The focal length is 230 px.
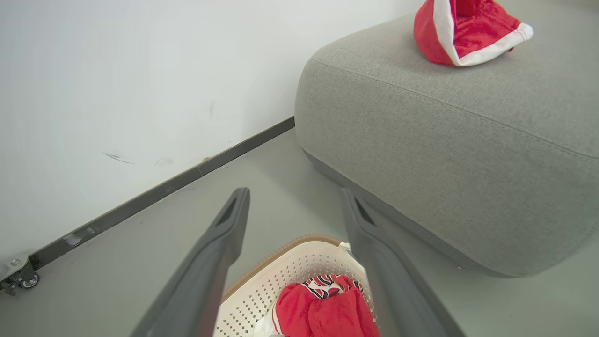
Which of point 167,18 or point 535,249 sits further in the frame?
point 167,18

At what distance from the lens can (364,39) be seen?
473 millimetres

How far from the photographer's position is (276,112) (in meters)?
0.827

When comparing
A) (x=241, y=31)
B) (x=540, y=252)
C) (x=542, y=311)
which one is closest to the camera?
(x=540, y=252)

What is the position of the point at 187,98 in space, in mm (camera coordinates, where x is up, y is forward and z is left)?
(215, 607, 299)

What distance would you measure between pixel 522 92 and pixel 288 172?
0.573 meters

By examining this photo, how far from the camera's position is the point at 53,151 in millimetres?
473

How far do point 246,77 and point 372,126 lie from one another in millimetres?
450

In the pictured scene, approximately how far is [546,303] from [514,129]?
0.432m

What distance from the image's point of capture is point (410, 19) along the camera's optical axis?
51.8 centimetres

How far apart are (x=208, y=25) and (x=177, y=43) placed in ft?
0.295

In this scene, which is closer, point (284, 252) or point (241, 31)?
point (284, 252)

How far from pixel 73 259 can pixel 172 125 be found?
1.420 feet

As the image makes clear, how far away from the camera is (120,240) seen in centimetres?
59.7

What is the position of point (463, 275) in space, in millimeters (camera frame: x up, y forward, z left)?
(-216, 489, -362)

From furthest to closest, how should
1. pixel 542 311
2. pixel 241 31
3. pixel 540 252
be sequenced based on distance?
pixel 241 31
pixel 542 311
pixel 540 252

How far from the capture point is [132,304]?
0.481m

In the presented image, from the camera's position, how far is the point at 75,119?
1.548 ft

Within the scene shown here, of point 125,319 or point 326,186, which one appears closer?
point 125,319

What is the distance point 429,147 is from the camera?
1.155 ft

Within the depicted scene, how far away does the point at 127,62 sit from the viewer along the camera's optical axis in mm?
483

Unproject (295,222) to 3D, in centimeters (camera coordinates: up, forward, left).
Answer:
(-11.7, 61.2, 1.0)

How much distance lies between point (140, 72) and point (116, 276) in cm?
48.4
